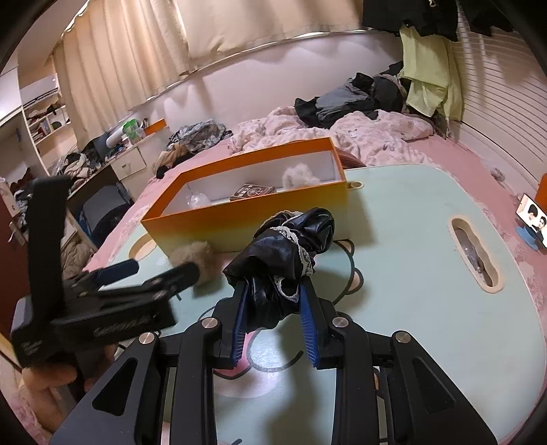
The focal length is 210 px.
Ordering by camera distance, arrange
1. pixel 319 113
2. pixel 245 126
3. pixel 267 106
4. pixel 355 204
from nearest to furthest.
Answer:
pixel 355 204
pixel 319 113
pixel 245 126
pixel 267 106

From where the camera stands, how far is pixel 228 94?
1.21 m

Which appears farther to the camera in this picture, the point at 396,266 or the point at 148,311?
the point at 396,266

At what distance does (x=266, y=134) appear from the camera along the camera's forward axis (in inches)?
37.36

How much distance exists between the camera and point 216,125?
4.282ft

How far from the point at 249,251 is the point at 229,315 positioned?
0.04 m

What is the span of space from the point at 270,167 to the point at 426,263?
0.23m

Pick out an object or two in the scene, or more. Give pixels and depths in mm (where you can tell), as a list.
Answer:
- box [246,219]: 195 mm
- phone [533,219]

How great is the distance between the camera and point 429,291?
0.424 feet

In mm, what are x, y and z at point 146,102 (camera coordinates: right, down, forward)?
(-965, -977, 1183)

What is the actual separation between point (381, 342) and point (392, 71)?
1.36m

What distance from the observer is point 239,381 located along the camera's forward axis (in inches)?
4.86

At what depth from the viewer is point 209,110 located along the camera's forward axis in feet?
4.26

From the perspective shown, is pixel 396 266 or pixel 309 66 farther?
pixel 309 66

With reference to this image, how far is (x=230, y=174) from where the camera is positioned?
0.987ft

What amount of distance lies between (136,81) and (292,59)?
45.02 inches

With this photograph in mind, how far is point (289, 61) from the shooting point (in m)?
1.00

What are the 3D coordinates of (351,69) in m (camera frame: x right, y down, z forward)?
(0.493, -0.985, 0.951)
